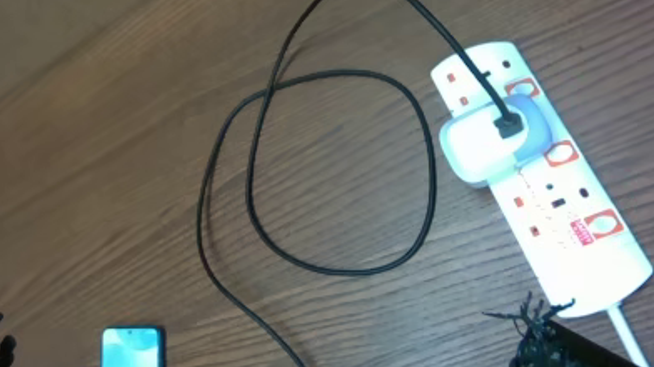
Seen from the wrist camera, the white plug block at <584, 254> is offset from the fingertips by 21 cm to the right.
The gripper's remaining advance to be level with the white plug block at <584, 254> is 22 cm.
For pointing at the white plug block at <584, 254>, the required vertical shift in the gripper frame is down.
